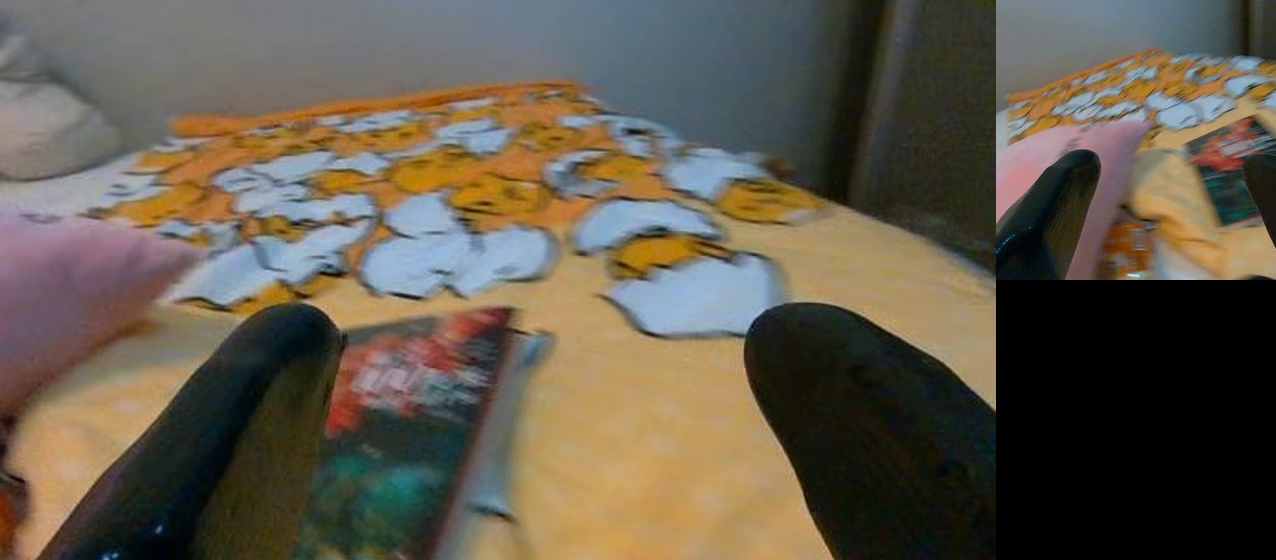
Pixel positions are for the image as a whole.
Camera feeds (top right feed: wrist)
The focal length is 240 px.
Estimate how far the point at <1267, 192> lies from the bottle at <1129, 254> in the physical scene.
[A] 21.4 cm
[B] 38.5 cm
A
Between the point at <1107, 86> and the point at <1039, 200>, what's the distance?
[A] 90.2 cm
[B] 133.6 cm
A
Taking depth into account, what's the distance between the point at <1115, 150> and the point at <1068, 81>?
[A] 63.1 cm
[B] 43.0 cm
[C] 92.6 cm
[D] 135.8 cm
C
Can you tell if the point at <1267, 192> is more than 4 cm away from the camera?
[A] Yes
[B] No
A
What's the distance to the point at <1039, 200> from the camera position?
[A] 6.6 cm
[B] 11.6 cm
A
